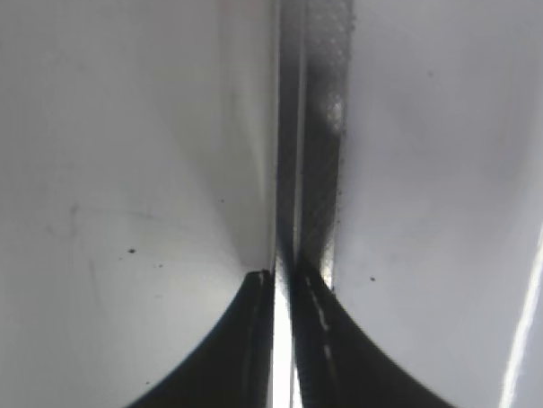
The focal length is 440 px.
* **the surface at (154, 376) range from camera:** 13.1 centimetres
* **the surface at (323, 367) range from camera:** 7.8 centimetres
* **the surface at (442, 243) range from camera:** 11.4 centimetres
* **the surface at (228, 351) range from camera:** 8.0 centimetres
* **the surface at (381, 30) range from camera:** 9.7 centimetres
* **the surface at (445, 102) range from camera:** 10.3 centimetres
